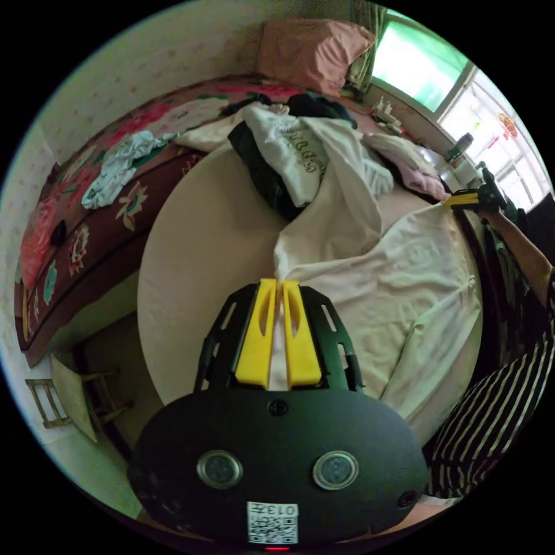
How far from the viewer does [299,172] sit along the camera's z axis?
0.701 ft

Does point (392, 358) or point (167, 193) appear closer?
point (392, 358)

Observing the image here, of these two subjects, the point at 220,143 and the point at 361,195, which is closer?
the point at 361,195

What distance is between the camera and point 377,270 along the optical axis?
0.257 m

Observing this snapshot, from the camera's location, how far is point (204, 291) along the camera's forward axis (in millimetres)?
221

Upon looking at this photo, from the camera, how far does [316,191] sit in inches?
8.76

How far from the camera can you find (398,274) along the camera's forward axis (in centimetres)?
26.8

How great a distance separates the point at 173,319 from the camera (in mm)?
206

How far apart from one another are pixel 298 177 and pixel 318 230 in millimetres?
87

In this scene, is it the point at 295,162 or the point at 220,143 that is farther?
the point at 220,143

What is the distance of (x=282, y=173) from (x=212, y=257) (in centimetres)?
16.4

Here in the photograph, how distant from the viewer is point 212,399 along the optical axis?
46mm

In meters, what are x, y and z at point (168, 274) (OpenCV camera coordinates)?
(-0.177, -0.010, 0.220)

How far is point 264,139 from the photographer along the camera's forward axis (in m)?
0.211

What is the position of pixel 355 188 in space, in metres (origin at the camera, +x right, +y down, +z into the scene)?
(0.118, -0.145, 0.213)

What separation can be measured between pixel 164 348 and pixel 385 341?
359 mm

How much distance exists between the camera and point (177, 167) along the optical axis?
33.3 centimetres

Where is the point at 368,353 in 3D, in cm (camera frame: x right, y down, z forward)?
(14.3, 11.7, 22.5)

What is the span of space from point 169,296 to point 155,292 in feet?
0.094

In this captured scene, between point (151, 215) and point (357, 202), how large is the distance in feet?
1.467

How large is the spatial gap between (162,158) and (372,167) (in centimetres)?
59.1
